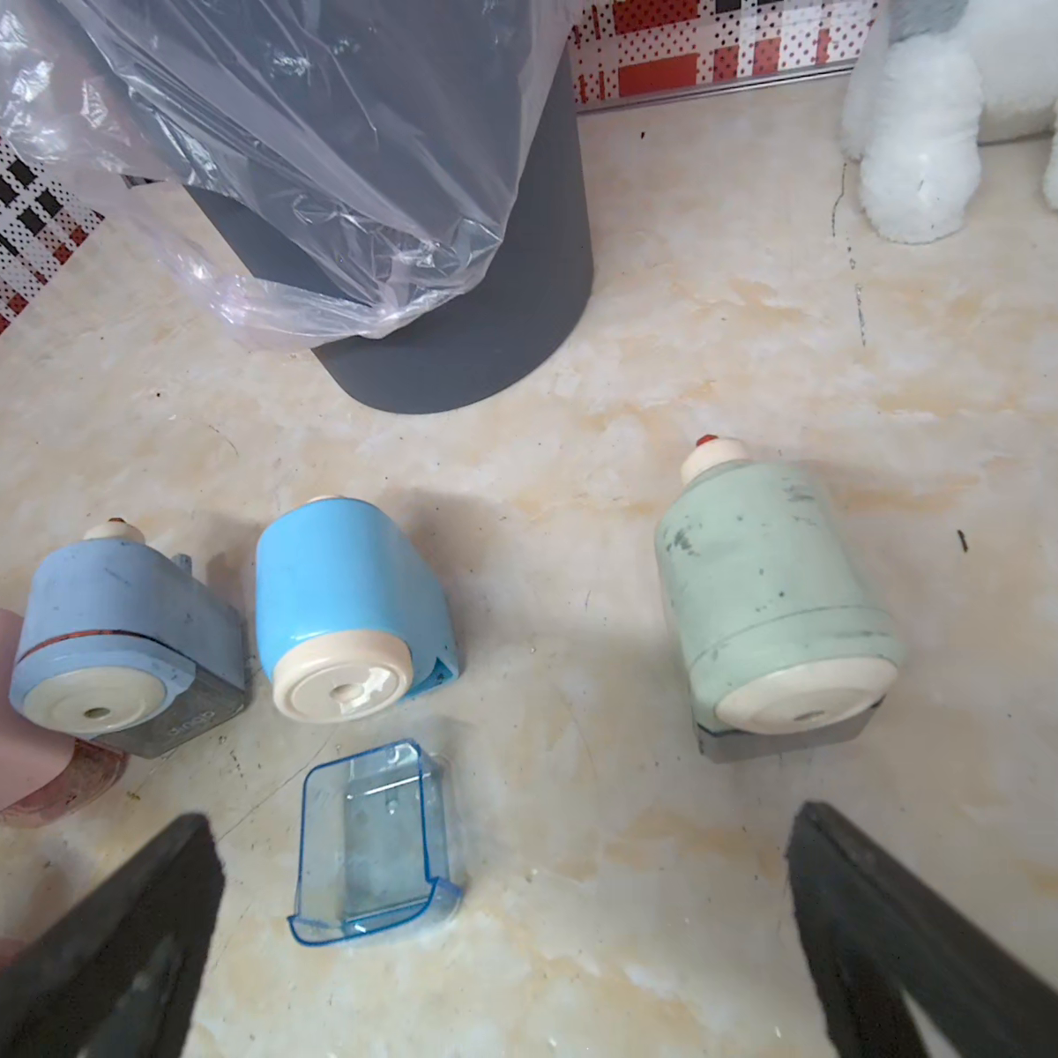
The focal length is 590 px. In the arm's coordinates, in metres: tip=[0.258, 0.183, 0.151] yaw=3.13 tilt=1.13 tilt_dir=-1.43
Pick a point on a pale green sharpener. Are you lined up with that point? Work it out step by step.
Pale green sharpener: at (787, 637)
Spot straight below the gripper: (621, 936)
Error right in the picture ≈ 0.061 m
Error up in the picture ≈ 0.055 m
Picture right, in the arm's axes = (cos(yaw), sin(yaw)) = (cos(3.13), sin(3.13)) = (-1.000, 0.012)
Picture up, in the arm's axes = (-sin(yaw), cos(yaw)) = (-0.012, -1.000)
Move = error right * picture right + error up * picture up = 0.061 * (-1.000, 0.012) + 0.055 * (-0.012, -1.000) = (-0.062, -0.054) m
Target = tip + move = (0.258, 0.183) + (-0.062, -0.054) = (0.196, 0.129) m
Distance to move = sqrt((-0.062)^2 + (-0.054)^2) = 0.082 m
Lined up (within 0.02 m)? 0.082 >= 0.02, so no
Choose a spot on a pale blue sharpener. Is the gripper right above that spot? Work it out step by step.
Pale blue sharpener: at (353, 614)
Spot straight below the gripper: (621, 936)
Error right in the picture ≈ -0.072 m
Error up in the picture ≈ 0.083 m
Picture right, in the arm's axes = (cos(yaw), sin(yaw)) = (cos(3.13), sin(3.13)) = (-1.000, 0.012)
Picture up, in the arm's axes = (-sin(yaw), cos(yaw)) = (-0.012, -1.000)
Move = error right * picture right + error up * picture up = -0.072 * (-1.000, 0.012) + 0.083 * (-0.012, -1.000) = (0.071, -0.084) m
Target = tip + move = (0.258, 0.183) + (0.071, -0.084) = (0.329, 0.099) m
Distance to move = sqrt(0.071^2 + (-0.084)^2) = 0.110 m
Lined up (within 0.02 m)? 0.110 >= 0.02, so no
